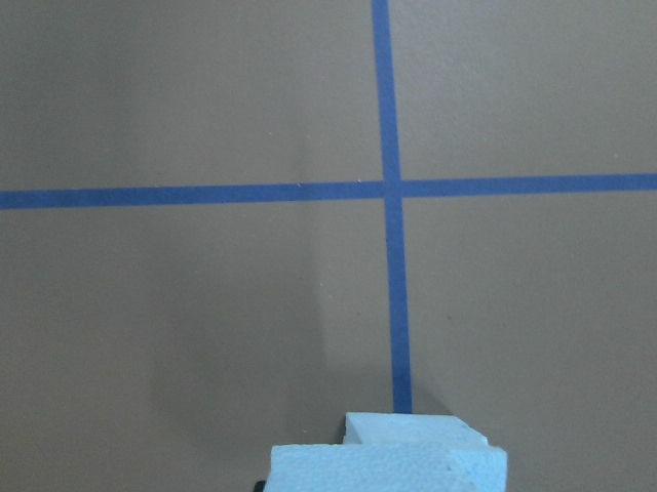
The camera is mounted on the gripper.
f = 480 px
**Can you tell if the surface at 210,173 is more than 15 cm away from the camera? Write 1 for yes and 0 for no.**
1

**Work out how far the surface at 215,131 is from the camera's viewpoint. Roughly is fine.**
26 cm or so.

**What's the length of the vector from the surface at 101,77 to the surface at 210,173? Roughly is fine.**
~8 cm

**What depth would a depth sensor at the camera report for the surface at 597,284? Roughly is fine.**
25 cm or so.

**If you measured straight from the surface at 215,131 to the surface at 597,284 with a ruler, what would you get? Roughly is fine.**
About 22 cm, straight-line.

